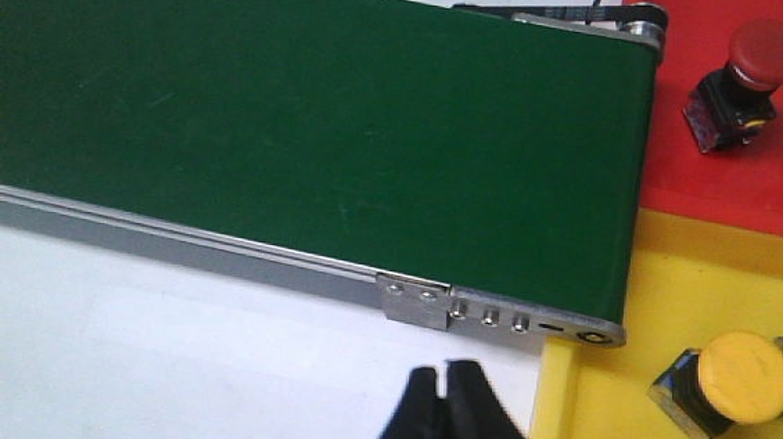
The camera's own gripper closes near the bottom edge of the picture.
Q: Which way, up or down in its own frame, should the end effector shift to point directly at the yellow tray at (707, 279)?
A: down
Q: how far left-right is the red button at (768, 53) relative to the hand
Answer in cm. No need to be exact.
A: right by 16
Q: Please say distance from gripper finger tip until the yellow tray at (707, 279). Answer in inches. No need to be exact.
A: 12
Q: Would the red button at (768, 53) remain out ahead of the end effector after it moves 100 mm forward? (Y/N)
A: Y.
